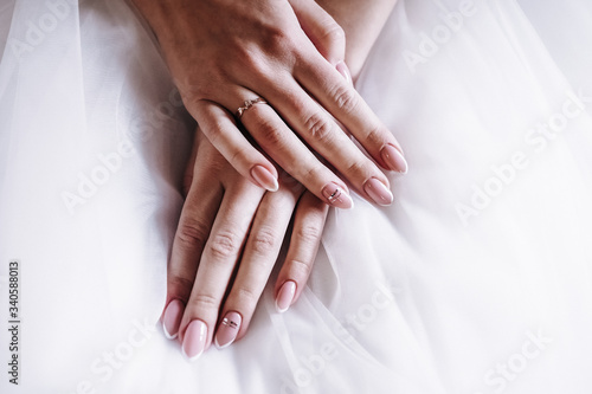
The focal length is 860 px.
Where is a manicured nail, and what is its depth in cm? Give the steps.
Position in the image: (194, 340)
Edge pixels: (190, 360), (199, 321)
Span in pixels = sqrt((199 - 190)^2 + (360 - 321)^2) = 40 px
Physical span: about 1.5 cm
Depth = focal length * physical span / span in pixels = 860 * 1.5 / 40 = 32.2 cm
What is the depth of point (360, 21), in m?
0.400
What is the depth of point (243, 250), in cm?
35.5
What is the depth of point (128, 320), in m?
0.310
